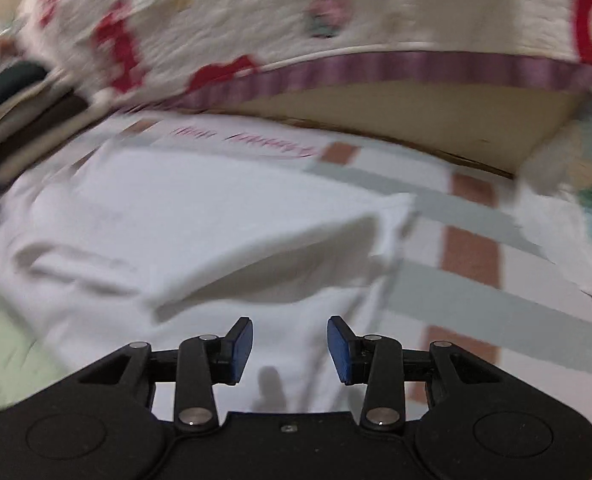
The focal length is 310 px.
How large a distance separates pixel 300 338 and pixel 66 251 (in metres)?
0.27

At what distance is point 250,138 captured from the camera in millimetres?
462

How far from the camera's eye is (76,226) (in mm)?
311

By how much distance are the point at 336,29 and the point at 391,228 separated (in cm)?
29.8

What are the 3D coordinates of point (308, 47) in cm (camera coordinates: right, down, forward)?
(2.0, -28.6, 41.2)

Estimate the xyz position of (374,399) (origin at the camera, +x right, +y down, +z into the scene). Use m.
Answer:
(0.018, 0.035, 0.063)

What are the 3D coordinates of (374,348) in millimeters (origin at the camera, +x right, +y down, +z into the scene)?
(24, 33, 92)

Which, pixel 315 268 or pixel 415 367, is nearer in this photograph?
pixel 415 367

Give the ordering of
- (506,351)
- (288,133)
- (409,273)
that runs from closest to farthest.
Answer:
(506,351)
(409,273)
(288,133)

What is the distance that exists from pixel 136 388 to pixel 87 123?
31.01 inches

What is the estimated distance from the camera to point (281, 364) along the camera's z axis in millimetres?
198

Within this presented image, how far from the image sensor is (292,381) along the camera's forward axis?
190 mm

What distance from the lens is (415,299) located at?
24.5 cm

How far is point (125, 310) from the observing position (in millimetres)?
228

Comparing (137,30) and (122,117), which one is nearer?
(137,30)

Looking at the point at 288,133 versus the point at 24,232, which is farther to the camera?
the point at 288,133

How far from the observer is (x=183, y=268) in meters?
0.26

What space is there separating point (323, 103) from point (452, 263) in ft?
1.05

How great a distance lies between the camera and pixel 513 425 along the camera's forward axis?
4.5 cm

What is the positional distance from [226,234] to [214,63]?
38.0cm

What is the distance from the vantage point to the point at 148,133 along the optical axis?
515 mm

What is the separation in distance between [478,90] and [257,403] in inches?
17.29

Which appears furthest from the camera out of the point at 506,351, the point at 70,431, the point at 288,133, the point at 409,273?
the point at 288,133
